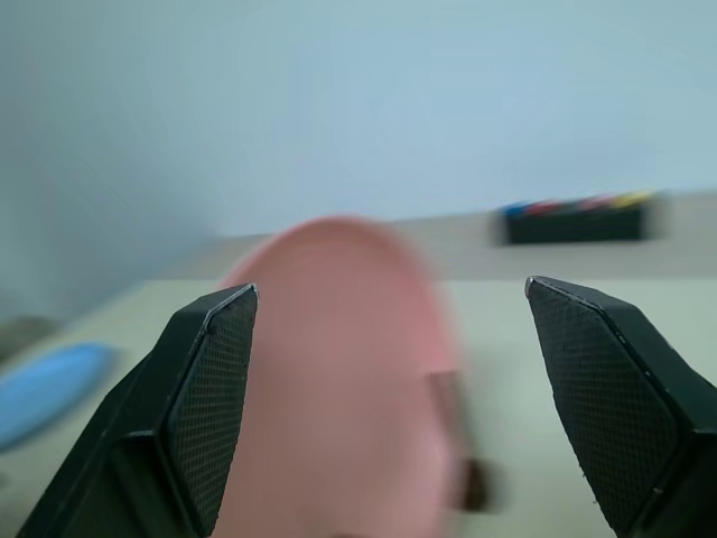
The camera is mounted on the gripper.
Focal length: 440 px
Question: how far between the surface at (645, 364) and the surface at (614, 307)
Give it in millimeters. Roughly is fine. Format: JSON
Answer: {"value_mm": 13}

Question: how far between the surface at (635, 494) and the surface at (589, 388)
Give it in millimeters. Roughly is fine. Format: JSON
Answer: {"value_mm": 17}

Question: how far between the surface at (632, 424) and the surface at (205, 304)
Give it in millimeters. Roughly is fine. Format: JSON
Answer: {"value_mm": 71}

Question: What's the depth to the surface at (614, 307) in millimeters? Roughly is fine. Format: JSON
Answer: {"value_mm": 73}

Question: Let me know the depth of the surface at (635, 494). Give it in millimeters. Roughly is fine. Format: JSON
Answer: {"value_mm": 65}

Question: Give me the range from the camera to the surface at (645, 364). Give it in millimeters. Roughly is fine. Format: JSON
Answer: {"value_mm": 63}

